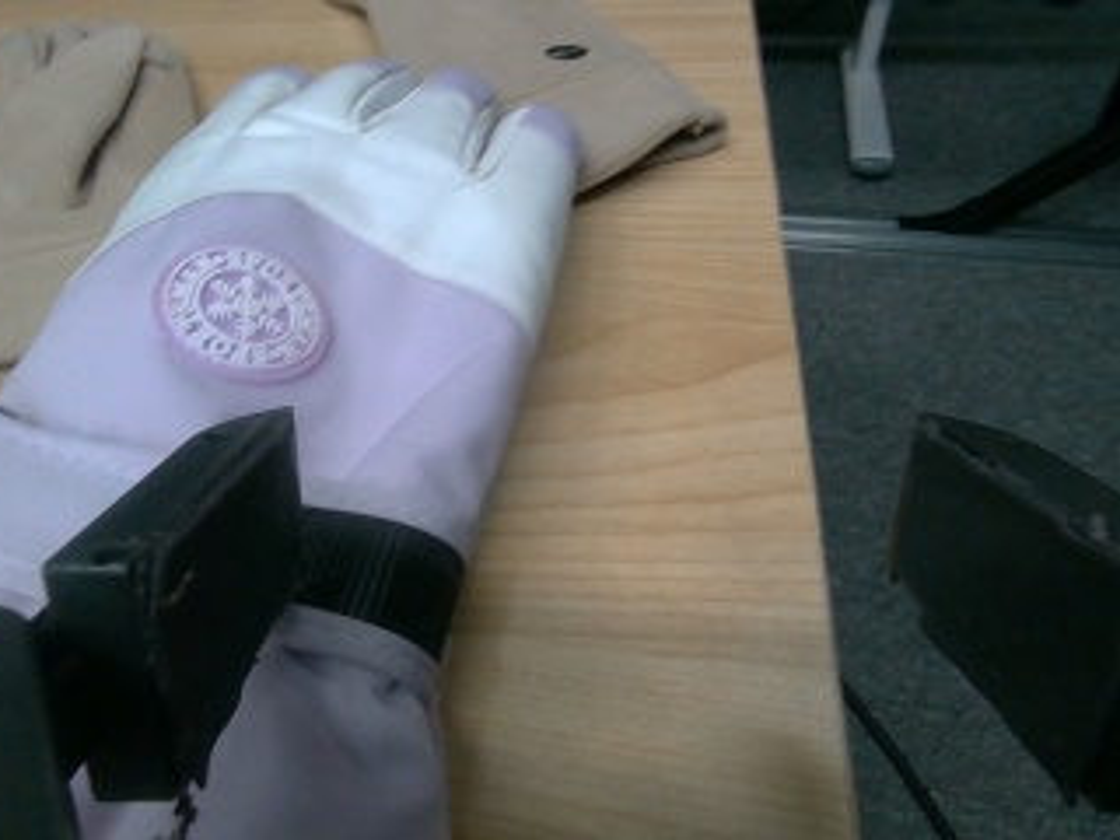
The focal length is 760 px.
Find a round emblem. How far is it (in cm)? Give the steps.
Position in the image: (239, 320)
Edge pixels: (159, 313), (320, 313)
Apparent size = 320 − 159 = 161 px
Real size ≈ 2.7 cm
Depth = focal length × real size ÷ apparent size = 760 × 2.7 ÷ 161 = 12.7 cm
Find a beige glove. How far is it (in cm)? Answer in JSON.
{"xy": [554, 61], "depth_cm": 27.1}
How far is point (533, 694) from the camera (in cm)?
12.1
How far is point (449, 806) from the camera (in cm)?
11.1
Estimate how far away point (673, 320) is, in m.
0.18
